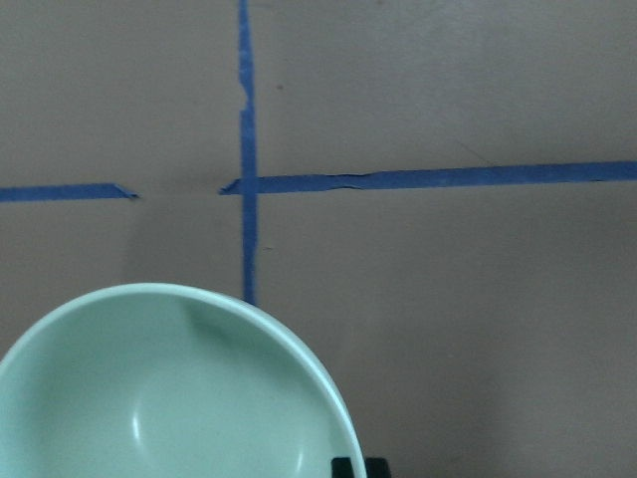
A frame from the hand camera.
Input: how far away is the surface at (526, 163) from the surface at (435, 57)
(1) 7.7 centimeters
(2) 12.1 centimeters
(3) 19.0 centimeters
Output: 1
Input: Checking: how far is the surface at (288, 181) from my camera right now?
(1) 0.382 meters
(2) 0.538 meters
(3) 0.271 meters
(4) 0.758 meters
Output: 3
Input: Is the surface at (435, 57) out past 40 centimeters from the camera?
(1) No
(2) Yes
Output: 1
